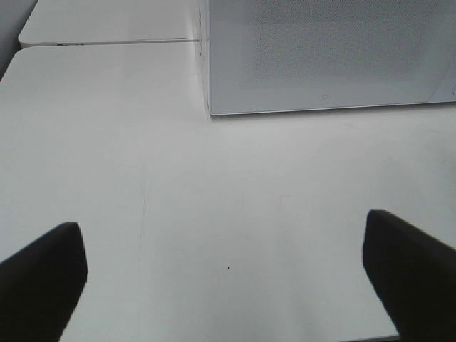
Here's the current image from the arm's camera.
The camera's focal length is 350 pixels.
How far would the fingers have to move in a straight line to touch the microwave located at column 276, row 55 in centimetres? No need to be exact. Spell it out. Thirty-nine centimetres
